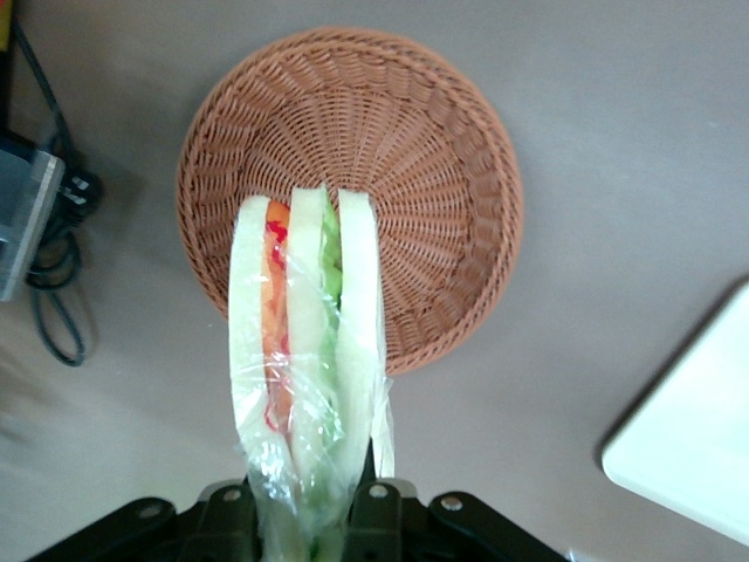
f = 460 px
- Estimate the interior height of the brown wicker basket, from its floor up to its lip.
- 1.9 in
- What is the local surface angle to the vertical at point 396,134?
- 89 degrees
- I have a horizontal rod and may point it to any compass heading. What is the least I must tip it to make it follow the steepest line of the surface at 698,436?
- 0 degrees
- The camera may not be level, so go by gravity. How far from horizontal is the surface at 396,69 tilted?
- 60 degrees
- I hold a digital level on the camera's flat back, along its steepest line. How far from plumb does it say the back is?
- 69 degrees
